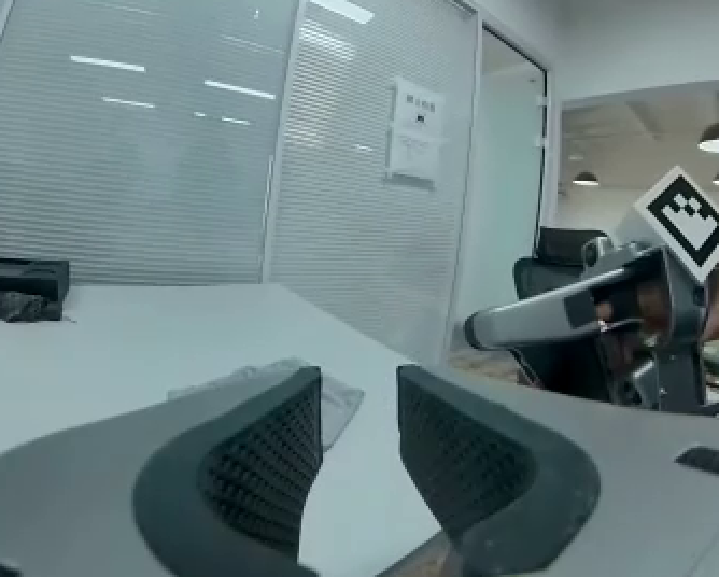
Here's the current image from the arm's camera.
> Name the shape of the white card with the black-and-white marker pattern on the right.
Square, tilted like a diamond
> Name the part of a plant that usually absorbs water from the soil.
The roots usually absorb water from the soil.
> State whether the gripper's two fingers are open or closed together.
The gripper's fingers are open, with a gap between them.
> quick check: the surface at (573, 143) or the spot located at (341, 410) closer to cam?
spot located at (341, 410)
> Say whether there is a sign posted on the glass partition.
Yes, there is.
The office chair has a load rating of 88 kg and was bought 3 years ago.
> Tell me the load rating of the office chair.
The office chair has a load rating of 88 kg.
